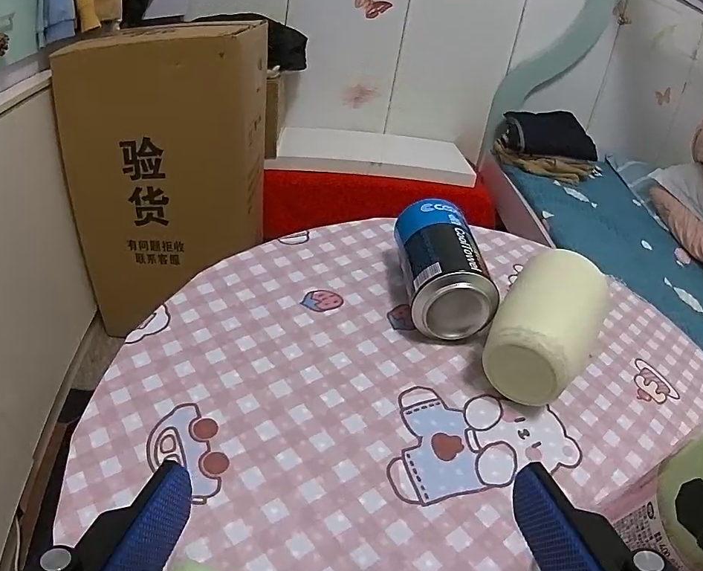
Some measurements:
Pixel column 24, row 279 appears at a camera distance of 78.9cm.
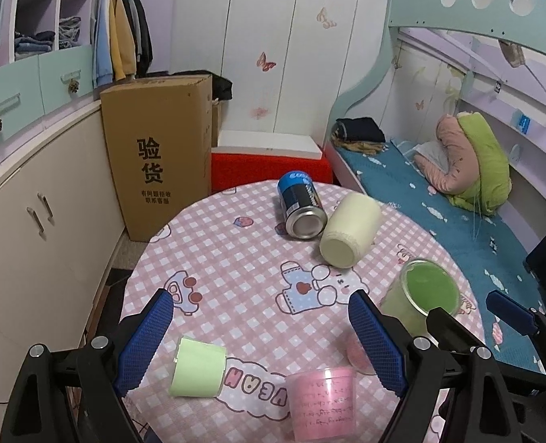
Pixel column 71, row 245 appears at a camera distance of 68.0cm.
